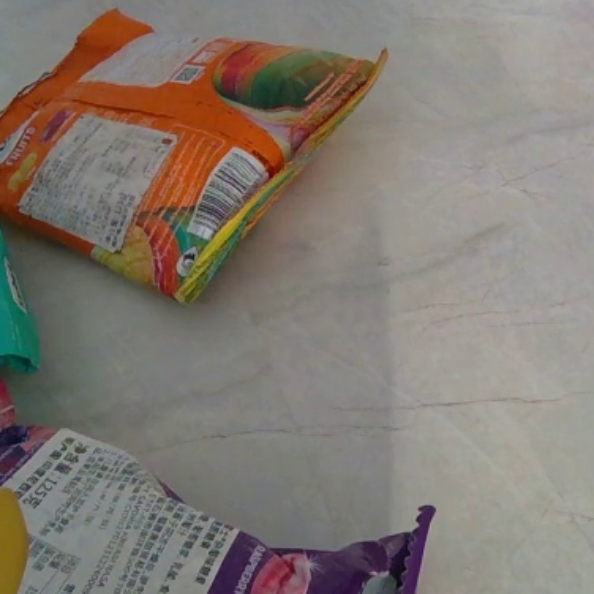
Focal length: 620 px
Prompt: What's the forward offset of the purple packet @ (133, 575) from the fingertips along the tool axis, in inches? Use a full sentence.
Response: For the fingertips to be even with the purple packet @ (133, 575), the arm must advance 0.7 in.

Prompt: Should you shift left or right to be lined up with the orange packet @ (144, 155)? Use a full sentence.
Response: To bring the tool in line with the orange packet @ (144, 155), nudge it left.

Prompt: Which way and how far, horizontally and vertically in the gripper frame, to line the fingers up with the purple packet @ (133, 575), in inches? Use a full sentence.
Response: The alignment correction needed for the purple packet @ (133, 575) in the gripper's own frame is 1.6 in left and 1.4 in down.

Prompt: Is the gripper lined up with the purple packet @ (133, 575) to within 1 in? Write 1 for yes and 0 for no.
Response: 0

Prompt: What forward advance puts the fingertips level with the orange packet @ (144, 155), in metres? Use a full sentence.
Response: The orange packet @ (144, 155) lies ahead of the gripper tips, along the gripper axis, by 0.159 m.

